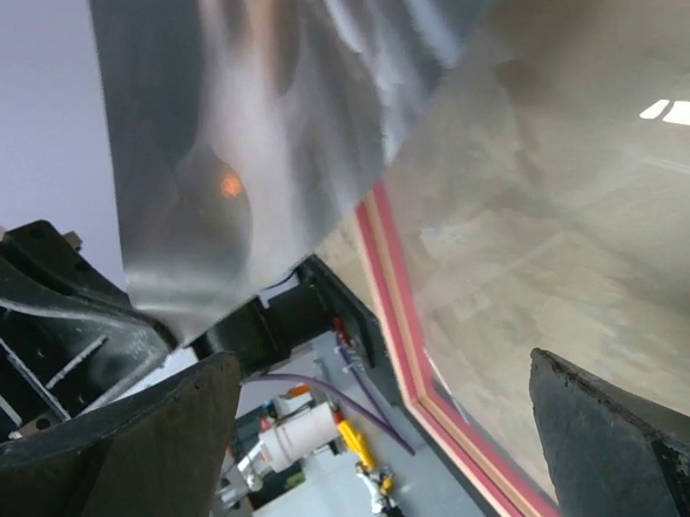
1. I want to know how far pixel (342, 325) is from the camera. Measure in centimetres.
56.2 cm
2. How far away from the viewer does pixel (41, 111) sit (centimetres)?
65.5 cm
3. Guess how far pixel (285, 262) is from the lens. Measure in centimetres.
18.6 cm
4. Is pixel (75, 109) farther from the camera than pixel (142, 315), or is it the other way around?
pixel (75, 109)
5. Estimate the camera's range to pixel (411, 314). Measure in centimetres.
34.6 cm
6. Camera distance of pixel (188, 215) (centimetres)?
22.1 cm
